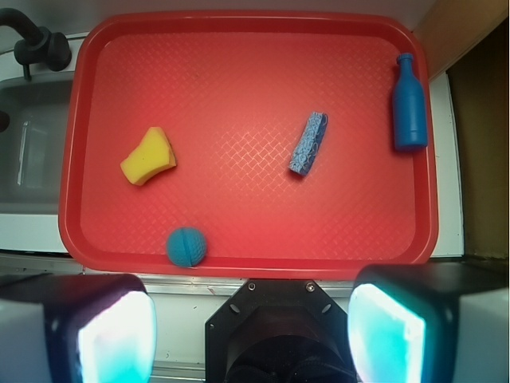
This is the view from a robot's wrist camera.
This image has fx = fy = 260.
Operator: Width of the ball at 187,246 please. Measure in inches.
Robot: 1.5 inches
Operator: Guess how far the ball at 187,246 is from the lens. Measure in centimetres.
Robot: 25.3 centimetres
